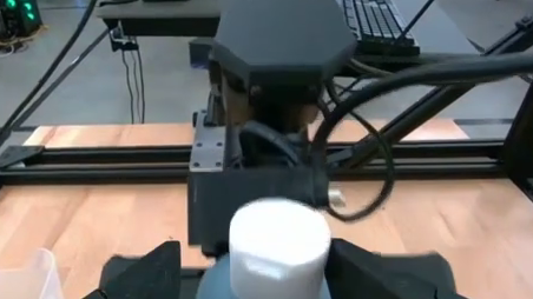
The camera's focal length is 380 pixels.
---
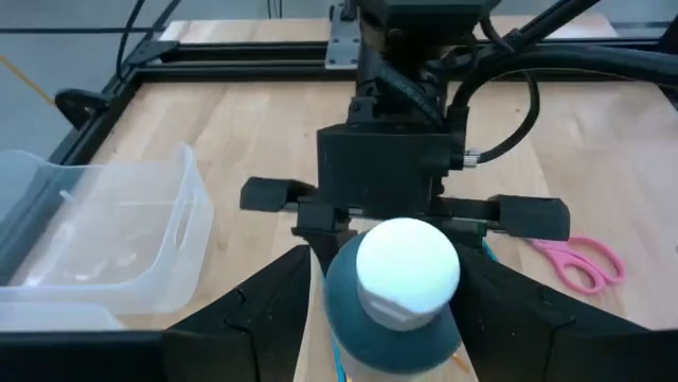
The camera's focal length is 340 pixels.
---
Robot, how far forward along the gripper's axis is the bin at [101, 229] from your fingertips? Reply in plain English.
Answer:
To be level with the bin at [101, 229], the gripper must still advance 22.9 centimetres.
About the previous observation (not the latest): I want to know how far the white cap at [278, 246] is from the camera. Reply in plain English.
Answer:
The distance from the camera to the white cap at [278, 246] is 9.6 centimetres.
